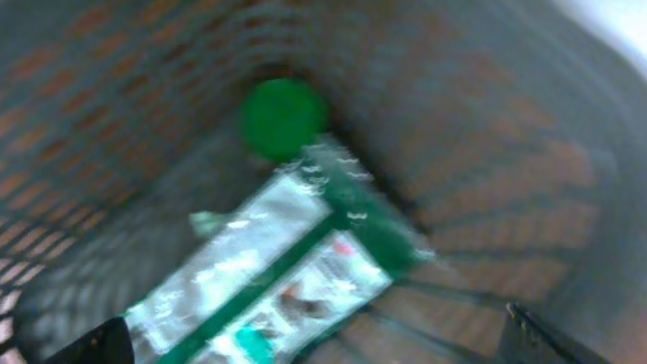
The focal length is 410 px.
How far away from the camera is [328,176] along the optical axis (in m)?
0.36

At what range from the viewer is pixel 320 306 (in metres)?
0.36

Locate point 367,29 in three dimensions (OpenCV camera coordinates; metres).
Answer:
(0.030, -0.105, 0.288)

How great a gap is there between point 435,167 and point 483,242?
0.07m

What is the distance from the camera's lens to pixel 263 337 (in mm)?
355

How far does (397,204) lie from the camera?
14.47 inches

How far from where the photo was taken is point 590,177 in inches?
8.53

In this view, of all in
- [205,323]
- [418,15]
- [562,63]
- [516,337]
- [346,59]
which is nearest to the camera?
[516,337]

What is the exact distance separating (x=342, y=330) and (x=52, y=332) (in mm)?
265

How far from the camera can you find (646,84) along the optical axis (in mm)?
194

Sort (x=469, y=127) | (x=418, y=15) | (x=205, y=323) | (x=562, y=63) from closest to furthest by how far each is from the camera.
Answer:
(x=562, y=63)
(x=418, y=15)
(x=469, y=127)
(x=205, y=323)

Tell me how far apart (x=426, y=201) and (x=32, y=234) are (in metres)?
0.33

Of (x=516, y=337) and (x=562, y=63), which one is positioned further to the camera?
(x=562, y=63)

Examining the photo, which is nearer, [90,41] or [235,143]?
[90,41]

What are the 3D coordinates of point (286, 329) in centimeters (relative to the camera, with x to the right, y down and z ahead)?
(-3.2, 12.8, 35.6)

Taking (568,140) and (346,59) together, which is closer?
(568,140)

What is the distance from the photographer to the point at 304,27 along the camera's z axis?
1.101 feet

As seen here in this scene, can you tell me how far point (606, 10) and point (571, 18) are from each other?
0.36m

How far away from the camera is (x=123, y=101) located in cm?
28.4

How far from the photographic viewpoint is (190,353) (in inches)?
13.96

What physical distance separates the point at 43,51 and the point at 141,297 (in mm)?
245

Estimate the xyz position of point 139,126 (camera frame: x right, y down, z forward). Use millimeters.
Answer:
(-143, -43, 316)

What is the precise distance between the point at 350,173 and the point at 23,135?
0.24 m
